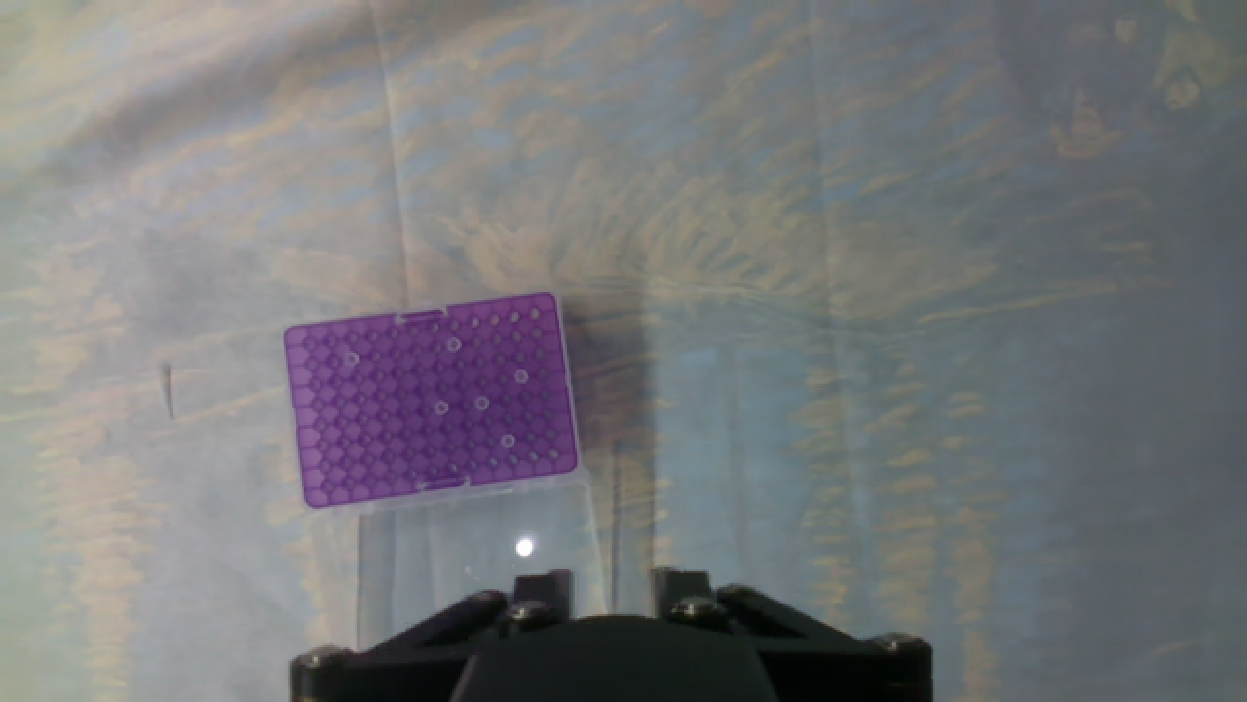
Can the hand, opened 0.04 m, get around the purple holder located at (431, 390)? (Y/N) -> N.
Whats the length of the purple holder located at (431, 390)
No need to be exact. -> 12 cm.
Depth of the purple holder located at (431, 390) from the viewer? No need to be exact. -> 38 cm.
